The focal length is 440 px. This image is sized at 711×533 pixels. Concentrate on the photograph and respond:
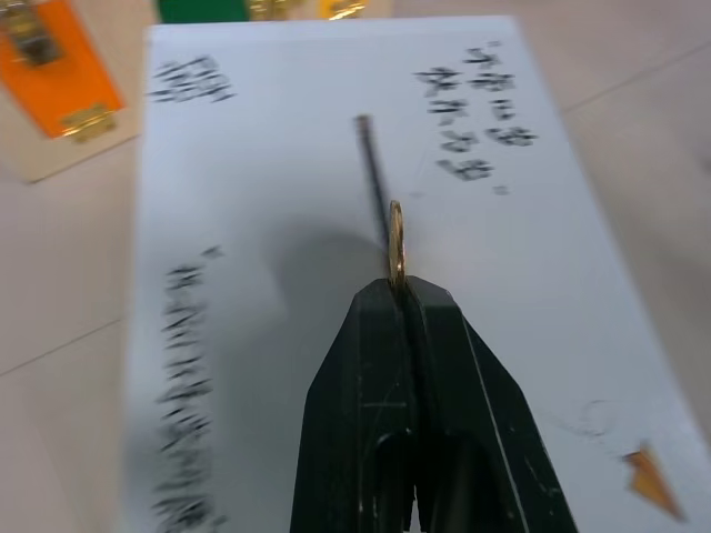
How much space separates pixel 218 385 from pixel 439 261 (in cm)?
6.0

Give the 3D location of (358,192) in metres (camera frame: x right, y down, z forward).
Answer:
(0.001, -0.020, 0.115)

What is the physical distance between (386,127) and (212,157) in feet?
0.16

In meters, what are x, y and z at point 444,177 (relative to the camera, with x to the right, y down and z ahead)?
(0.025, -0.025, 0.121)

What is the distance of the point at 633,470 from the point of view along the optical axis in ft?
0.31

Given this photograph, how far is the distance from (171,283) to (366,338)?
57 millimetres

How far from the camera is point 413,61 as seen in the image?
13.8 cm

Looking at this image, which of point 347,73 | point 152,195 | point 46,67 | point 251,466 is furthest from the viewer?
point 46,67

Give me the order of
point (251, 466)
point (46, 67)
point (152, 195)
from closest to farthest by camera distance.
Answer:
point (251, 466) < point (152, 195) < point (46, 67)

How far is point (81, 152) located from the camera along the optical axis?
28.1 cm

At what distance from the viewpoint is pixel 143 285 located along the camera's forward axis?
103 millimetres

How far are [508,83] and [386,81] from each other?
0.131 feet

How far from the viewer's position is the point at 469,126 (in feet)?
0.43

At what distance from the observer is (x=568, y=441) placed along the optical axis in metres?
0.10

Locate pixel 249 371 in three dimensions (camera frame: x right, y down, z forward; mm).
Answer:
(-24, 23, 97)

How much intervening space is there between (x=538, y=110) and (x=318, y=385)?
11.4 centimetres

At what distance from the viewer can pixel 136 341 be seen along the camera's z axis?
98mm

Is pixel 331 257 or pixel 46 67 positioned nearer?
pixel 331 257

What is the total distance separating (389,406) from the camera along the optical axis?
60 millimetres

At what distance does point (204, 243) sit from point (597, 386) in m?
0.10

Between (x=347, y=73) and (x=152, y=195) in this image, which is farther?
(x=347, y=73)

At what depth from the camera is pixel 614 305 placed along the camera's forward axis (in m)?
0.11

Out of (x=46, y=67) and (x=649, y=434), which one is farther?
(x=46, y=67)
